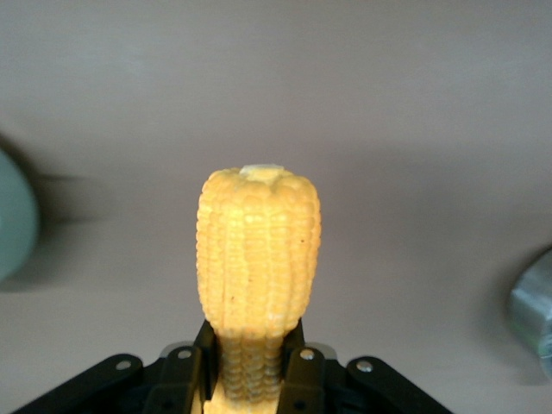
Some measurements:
The camera is separated from the corn at <259, 251> by 0.120 m.
The Euclidean distance from the spot at pixel <338, 254> to the corn at <259, 251> measures 0.406 m.
Checking the spot at pixel <216, 176> against the spot at pixel <392, 41>, the farther from the camera turns out to be the spot at pixel <392, 41>.
Between the spot at pixel <336, 214> and the spot at pixel <432, 395>, the one that comes first in depth is the spot at pixel <336, 214>.
Measured from the camera, the spot at pixel <338, 254> is 0.510 m away.
